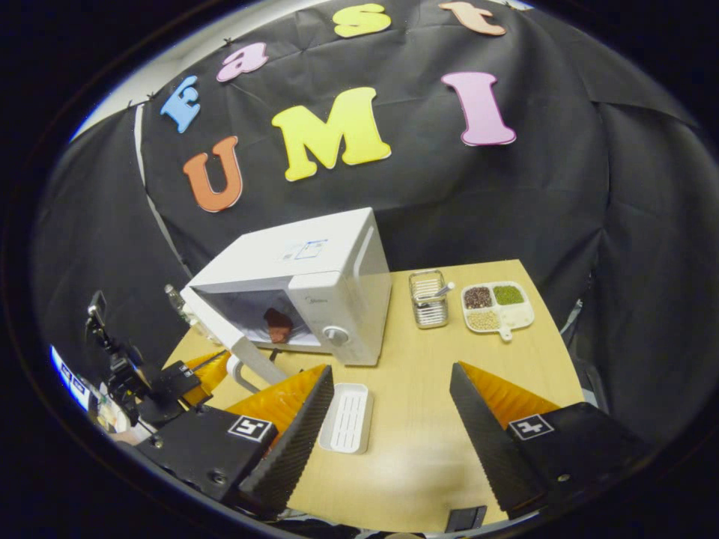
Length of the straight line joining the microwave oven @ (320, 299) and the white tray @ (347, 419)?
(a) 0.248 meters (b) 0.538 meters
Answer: a
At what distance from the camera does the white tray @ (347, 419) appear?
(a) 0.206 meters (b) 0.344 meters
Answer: b
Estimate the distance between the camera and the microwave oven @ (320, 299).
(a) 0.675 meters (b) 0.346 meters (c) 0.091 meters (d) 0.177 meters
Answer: b
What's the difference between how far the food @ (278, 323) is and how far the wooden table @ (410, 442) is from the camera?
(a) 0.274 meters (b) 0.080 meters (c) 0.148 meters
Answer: a
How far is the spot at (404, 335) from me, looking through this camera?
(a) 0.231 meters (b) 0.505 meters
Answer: b
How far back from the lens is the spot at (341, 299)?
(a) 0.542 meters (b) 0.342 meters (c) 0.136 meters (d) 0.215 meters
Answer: b
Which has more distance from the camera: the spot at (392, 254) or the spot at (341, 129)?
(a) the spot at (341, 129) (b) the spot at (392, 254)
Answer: b
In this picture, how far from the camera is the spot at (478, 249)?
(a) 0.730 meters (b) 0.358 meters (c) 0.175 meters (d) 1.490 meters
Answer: a
